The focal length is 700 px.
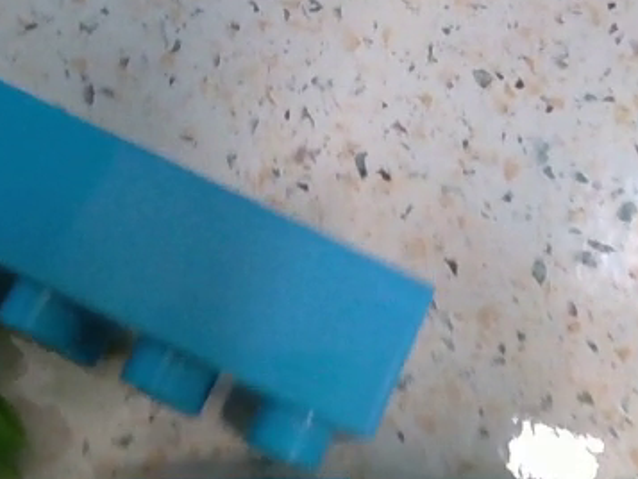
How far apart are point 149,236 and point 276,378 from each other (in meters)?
0.021

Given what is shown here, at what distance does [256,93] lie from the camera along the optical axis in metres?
0.118

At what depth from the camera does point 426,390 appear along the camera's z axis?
0.349 ft

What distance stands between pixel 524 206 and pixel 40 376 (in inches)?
3.21

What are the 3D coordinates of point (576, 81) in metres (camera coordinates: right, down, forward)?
(0.045, -0.027, 0.126)

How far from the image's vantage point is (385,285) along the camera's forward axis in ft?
0.254

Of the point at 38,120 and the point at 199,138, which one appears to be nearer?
the point at 38,120

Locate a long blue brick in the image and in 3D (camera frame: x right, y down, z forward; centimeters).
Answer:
(147, 258), at (-1.9, 0.2, 7.5)

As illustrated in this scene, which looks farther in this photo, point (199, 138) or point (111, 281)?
point (199, 138)

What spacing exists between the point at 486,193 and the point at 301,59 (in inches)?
1.52

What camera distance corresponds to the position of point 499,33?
5.01 inches

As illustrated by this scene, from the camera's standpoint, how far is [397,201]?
0.115 m

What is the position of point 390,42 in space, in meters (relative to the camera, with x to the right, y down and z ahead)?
(0.012, -0.034, 0.124)

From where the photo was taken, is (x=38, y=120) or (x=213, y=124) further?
(x=213, y=124)

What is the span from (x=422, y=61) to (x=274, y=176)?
0.034m

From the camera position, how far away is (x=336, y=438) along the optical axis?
10.2 cm

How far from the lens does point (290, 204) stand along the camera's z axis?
0.370ft

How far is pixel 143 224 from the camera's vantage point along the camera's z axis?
0.076 meters
